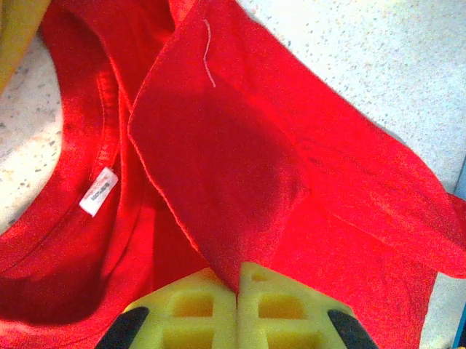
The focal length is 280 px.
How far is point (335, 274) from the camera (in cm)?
31.2
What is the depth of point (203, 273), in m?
0.081
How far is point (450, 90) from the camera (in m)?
0.415
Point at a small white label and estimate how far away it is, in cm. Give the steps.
Pixel: (96, 195)
Endpoints: (85, 211), (112, 172)
Size in the image = √((112 − 85)² + (211 − 172)²) = 47 px
Physical size ≈ 2.7 cm
Depth = focal length × physical size ÷ size in the image = 280 × 2.7 ÷ 47 = 16.1 cm
